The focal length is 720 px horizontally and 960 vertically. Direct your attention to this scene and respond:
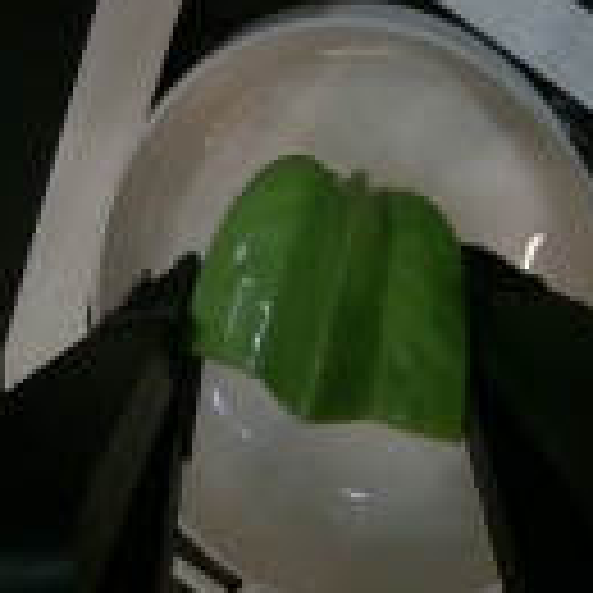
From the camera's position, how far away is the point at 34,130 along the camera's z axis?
21.6 cm

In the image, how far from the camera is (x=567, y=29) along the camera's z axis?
16.7cm

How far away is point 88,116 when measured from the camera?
0.200 meters

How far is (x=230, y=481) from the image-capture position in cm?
19.3

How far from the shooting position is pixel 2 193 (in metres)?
0.226

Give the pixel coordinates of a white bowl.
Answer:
(426,93)
